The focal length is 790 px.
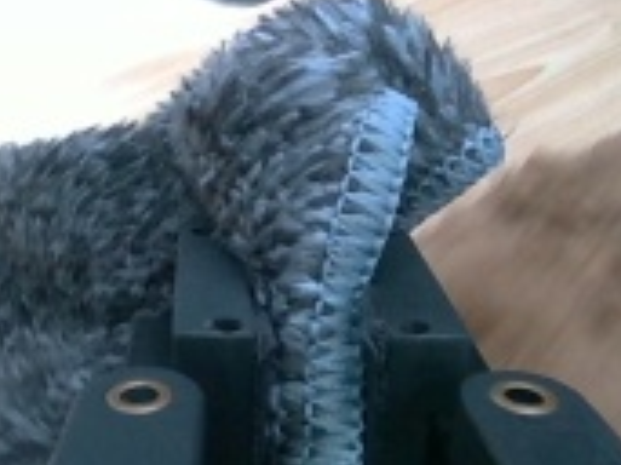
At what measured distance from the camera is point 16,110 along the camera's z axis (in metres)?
0.331

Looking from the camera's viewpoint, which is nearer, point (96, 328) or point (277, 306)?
point (277, 306)

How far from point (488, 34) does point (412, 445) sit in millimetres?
380

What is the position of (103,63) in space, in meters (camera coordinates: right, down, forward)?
(-0.096, -0.078, 0.362)

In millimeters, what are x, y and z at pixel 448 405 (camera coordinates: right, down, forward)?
(14, 18, 83)

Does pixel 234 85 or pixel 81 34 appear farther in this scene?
pixel 81 34

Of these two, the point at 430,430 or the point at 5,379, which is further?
the point at 5,379

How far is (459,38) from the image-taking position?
0.424 meters

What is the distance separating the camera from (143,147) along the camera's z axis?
0.136 m

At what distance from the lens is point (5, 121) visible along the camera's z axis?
12.82 inches

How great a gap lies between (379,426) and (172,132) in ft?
0.215

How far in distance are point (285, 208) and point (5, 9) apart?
332 mm

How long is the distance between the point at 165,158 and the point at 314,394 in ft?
0.190

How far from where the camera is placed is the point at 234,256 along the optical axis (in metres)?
0.103

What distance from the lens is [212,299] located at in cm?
9.1

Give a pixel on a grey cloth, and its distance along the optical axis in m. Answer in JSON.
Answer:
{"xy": [67, 274], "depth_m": 0.138}

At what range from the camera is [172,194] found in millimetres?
130

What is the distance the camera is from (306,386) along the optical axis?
87 mm
